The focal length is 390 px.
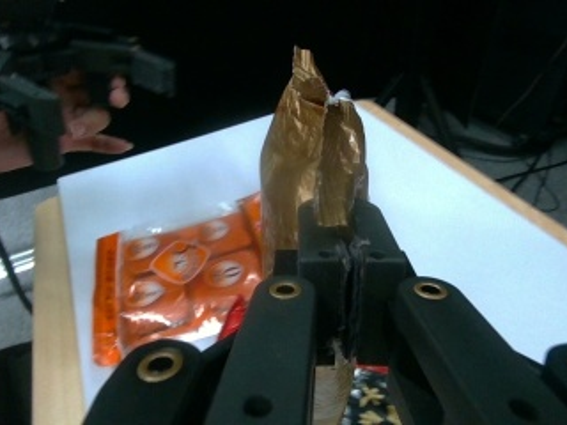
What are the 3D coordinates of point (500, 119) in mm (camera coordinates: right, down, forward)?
(828, -355, 1432)

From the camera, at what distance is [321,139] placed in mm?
112

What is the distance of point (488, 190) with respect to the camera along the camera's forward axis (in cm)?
49.1

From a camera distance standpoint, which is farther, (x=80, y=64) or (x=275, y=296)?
(x=80, y=64)

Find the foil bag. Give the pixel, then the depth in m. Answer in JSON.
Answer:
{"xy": [312, 149], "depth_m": 0.118}

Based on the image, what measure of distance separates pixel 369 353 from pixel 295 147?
0.07 meters

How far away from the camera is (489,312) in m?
0.36

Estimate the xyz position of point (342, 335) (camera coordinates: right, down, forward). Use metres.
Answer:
(0.013, 0.028, 0.086)

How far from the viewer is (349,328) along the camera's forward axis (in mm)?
86

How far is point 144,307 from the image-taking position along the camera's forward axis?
373 millimetres

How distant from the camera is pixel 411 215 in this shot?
1.530 feet

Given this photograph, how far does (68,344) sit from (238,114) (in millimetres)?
1087

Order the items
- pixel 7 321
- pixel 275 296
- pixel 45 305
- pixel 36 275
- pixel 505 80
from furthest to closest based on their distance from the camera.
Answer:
pixel 505 80, pixel 7 321, pixel 36 275, pixel 45 305, pixel 275 296

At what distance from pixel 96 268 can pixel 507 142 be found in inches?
66.62

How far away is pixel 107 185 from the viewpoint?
1.830 ft

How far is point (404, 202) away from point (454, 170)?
0.10 metres

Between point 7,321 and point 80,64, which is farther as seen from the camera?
point 7,321

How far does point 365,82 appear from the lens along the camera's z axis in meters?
1.60
